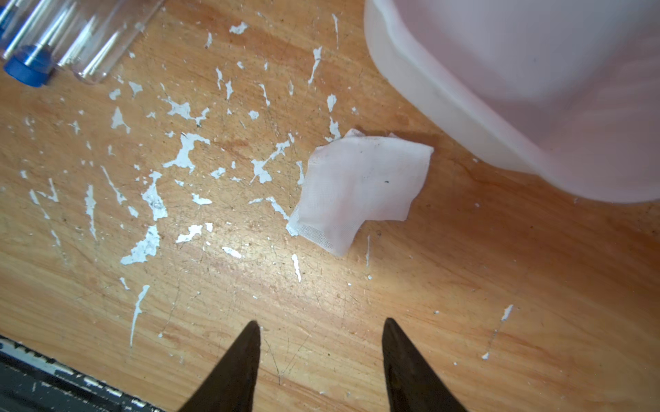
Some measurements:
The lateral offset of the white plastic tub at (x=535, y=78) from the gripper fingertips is 12.7 cm to the right.
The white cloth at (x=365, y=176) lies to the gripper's right.
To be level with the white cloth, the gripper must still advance 7.8 cm.
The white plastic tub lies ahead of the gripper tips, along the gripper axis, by 9.4 cm.
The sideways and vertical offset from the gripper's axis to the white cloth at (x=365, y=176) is 2.6 cm to the right and 3.4 cm up.
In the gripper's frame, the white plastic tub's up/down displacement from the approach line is 8.8 cm up.
